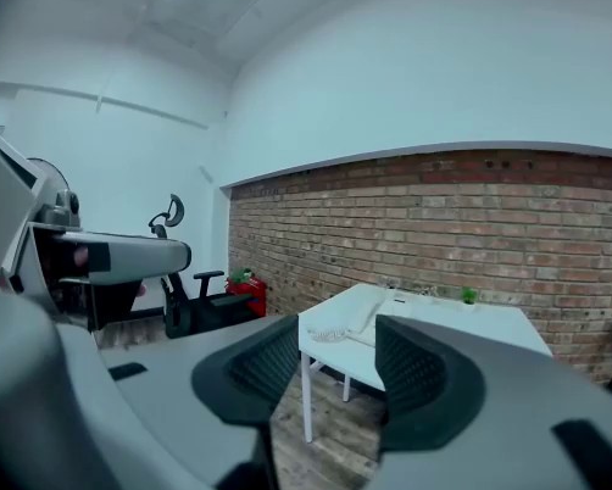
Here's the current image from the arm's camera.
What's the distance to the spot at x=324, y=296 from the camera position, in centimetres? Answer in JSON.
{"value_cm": 115.5}
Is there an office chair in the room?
Yes, a black one on the left.
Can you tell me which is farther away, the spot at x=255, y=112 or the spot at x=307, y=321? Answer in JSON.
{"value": "spot at x=255, y=112"}
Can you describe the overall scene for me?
This is a wide-angle, distorted view of a room with pale walls, a brick section and a wood-look floor. A white table with a pale cloth-like item and a small green plant on it stands near the bricks, and a black office chair is off to the left. Two dark, textured gripper fingers and parts of grey robotic equipment fill the foreground.
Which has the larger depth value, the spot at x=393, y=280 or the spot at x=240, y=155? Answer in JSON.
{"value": "spot at x=240, y=155"}
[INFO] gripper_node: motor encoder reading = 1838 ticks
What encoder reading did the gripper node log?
1838 ticks
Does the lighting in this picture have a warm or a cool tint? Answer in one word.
Cool
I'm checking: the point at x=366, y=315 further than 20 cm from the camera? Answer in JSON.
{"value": true}
